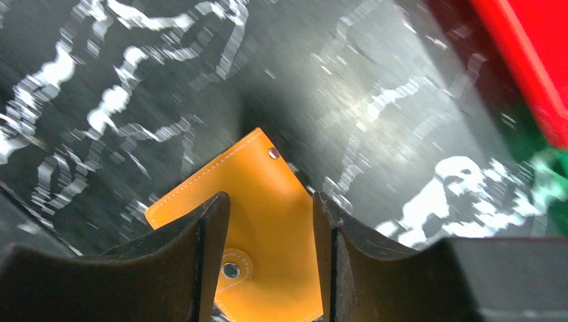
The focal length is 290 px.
Tell me the distance between the camera and the spot at pixel (78,27). Answer in a sentence.
Answer:
I'd estimate 15.2 cm.
Any idea how far the spot at pixel (277,125) is from the spot at pixel (86,191)? Tell me briefly.
Answer:
Roughly 12.1 cm in a straight line.
Determine whether the spot at pixel (86,191) is positioned at a distance of less than 10 cm from the camera.
Answer:
no
Checking: how far is the spot at pixel (343,182) from my camera right now? Tell me briefly.
Answer:
16.4 cm from the camera.
the depth at the spot at pixel (277,125)? Answer in a sentence.
Answer:
It's roughly 15.9 cm from the lens.
At what distance from the camera does the spot at pixel (346,62) appear? Answer in a sentence.
Answer:
It's 15.1 cm away.
Distance of the spot at pixel (388,74) from the lens? Tell me briefly.
Answer:
Looks like 15.1 cm.
I want to know how far the spot at pixel (305,68) is from the camera. Answer in a sentence.
Answer:
The depth is 15.2 cm.
